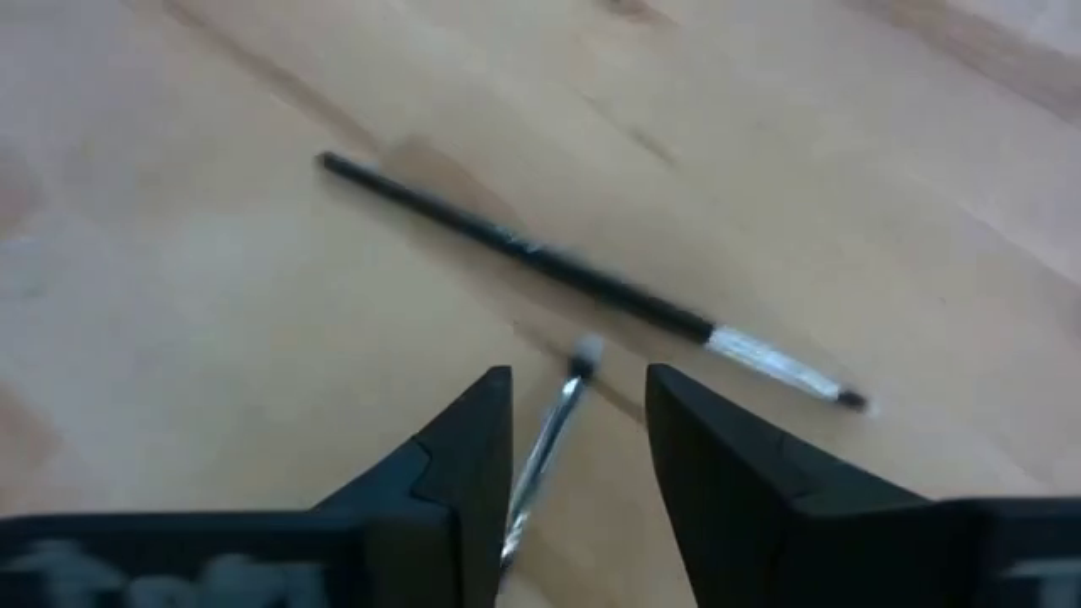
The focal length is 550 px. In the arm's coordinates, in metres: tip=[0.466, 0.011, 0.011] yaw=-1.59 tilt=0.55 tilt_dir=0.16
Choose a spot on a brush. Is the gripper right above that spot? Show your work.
Brush: pixel (598, 284)
Where the gripper would land: (592, 393)
Gap right in the picture ≈ 0.002 m
Gap up in the picture ≈ 0.026 m
Picture right, in the arm's axes = (cos(yaw), sin(yaw)) = (cos(-1.59), sin(-1.59)) = (-0.019, -1.000)
Picture up, in the arm's axes = (-sin(yaw), cos(yaw)) = (1.000, -0.019)
Move = gap right · picture right + gap up · picture up = 0.002 · (-0.019, -1.000) + 0.026 · (1.000, -0.019) = (0.026, -0.002) m
Target = tip + move = (0.466, 0.011) + (0.026, -0.002) = (0.492, 0.009) m
Length of the move = √(0.026² + (-0.002)²) = 0.026 m
Lined up (within 0.02 m)? 0.026 ≥ 0.02, so no
